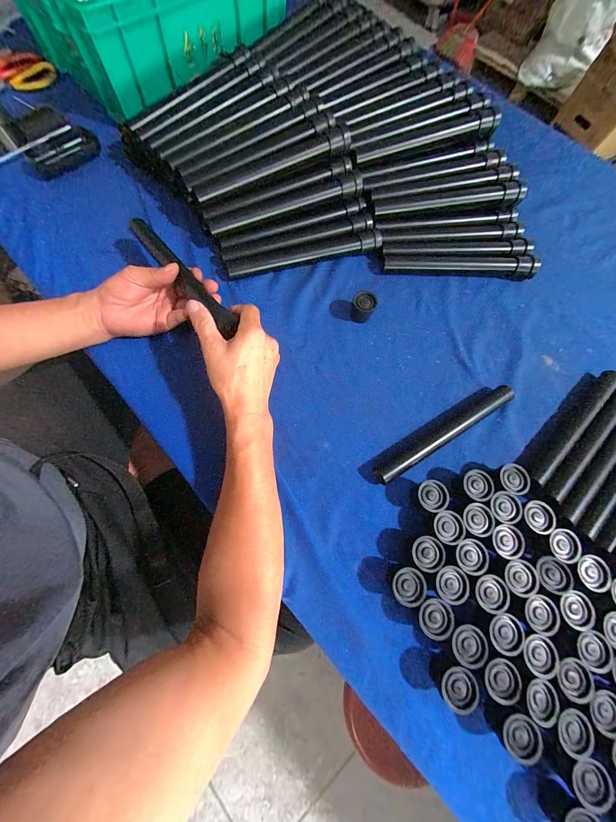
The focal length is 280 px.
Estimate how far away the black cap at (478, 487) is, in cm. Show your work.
Edge pixels: (479, 469), (479, 501)
Actual span ~ 3.9 cm
Span in pixels = 501 - 469 = 32 px
Depth = focal length * actual span / span in pixels = 280 * 3.9 / 32 = 34.1 cm
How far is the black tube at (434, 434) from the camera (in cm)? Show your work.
Edge pixels: (374, 476), (508, 386)
Actual span ~ 21.2 cm
Span in pixels = sqrt((508 - 374)**2 + (476 - 386)**2) = 161 px
Depth = focal length * actual span / span in pixels = 280 * 21.2 / 161 = 36.9 cm
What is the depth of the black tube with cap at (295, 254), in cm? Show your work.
Edge pixels: (227, 270), (382, 239)
Actual span ~ 25.2 cm
Span in pixels = sqrt((382 - 227)**2 + (270 - 239)**2) = 158 px
Depth = focal length * actual span / span in pixels = 280 * 25.2 / 158 = 44.7 cm
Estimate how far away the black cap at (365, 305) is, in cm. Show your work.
Edge pixels: (363, 290), (363, 323)
Actual span ~ 4.8 cm
Span in pixels = 323 - 290 = 33 px
Depth = focal length * actual span / span in pixels = 280 * 4.8 / 33 = 40.7 cm
